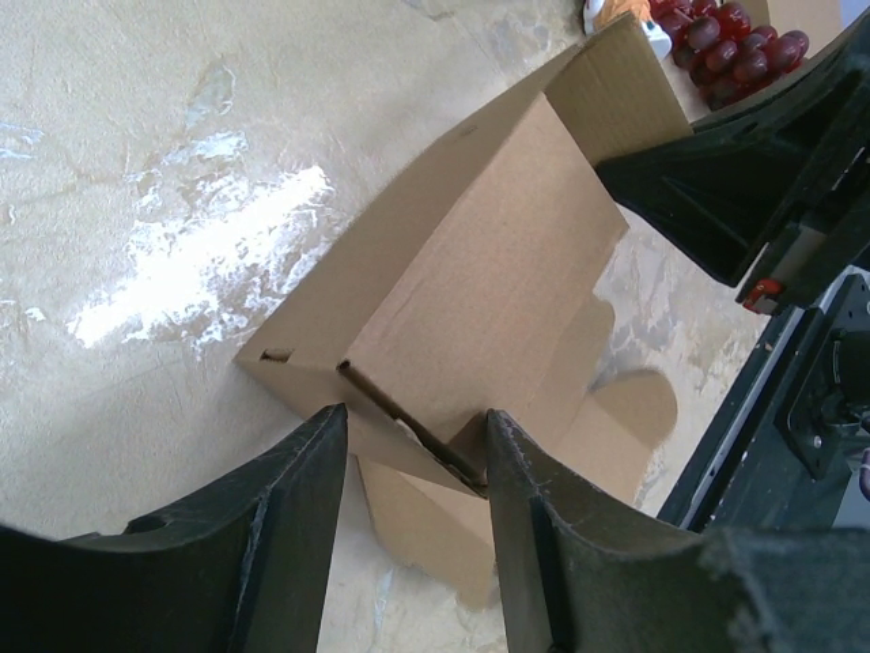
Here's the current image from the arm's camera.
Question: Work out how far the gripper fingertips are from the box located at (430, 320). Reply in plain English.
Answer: Distance from the claw tips to the box located at (430, 320) is estimated at 0.029 metres.

